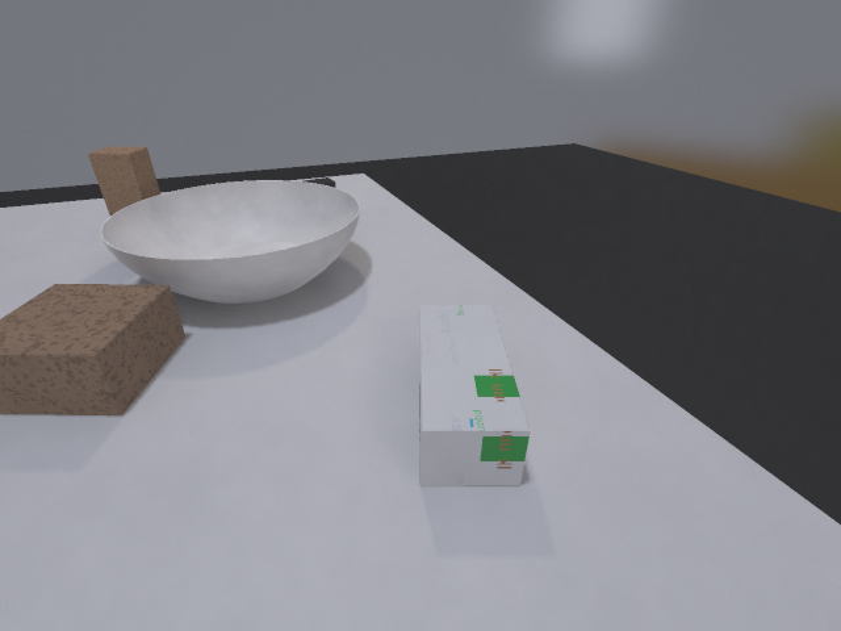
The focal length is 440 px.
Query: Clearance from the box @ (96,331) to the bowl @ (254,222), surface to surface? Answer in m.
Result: Approximately 0.010 m.
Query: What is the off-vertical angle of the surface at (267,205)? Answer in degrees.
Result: Approximately 34 deg.
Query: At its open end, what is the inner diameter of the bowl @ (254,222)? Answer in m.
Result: Approximately 0.219 m.
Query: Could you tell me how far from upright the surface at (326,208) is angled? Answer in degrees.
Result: Approximately 30 deg.
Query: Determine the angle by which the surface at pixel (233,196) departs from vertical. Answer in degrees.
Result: Approximately 23 deg.
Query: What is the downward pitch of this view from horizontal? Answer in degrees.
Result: Approximately 31 deg.
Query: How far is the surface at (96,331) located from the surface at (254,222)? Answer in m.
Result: Approximately 0.264 m.
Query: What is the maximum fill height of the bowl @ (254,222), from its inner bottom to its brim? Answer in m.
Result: Approximately 0.058 m.
